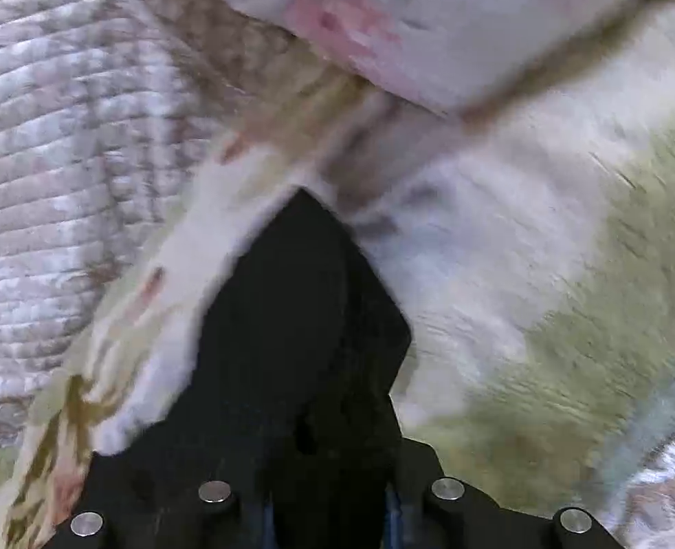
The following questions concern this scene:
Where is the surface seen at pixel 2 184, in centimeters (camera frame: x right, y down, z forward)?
(-44.4, -12.9, 42.4)

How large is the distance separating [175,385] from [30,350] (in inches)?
16.73

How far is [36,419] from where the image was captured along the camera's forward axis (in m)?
0.48

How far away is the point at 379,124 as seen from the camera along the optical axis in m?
0.26

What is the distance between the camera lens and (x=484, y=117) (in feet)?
0.61

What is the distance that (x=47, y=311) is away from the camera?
505 millimetres

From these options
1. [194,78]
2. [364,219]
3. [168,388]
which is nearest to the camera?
[364,219]

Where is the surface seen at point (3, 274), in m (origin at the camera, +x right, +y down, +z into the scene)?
(-0.491, -0.009, 0.481)

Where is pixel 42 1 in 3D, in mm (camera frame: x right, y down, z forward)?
(-336, -325, 322)

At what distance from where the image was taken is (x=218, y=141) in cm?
41.9

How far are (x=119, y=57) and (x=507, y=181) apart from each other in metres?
0.46

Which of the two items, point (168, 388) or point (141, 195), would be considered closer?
point (168, 388)

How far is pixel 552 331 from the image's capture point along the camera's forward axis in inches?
4.97

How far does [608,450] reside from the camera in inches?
3.97

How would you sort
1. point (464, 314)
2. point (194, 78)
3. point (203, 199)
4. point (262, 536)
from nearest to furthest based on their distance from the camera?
point (262, 536), point (464, 314), point (203, 199), point (194, 78)

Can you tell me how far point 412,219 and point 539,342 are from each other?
0.281 ft

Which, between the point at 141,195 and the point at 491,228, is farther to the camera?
the point at 141,195

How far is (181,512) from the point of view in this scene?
0.07 metres

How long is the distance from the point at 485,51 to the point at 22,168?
53.5 cm

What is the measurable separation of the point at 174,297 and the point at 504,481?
0.31 meters

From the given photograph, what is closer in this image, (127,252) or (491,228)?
(491,228)

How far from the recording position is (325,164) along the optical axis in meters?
0.27

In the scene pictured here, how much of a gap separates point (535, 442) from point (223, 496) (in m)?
0.10
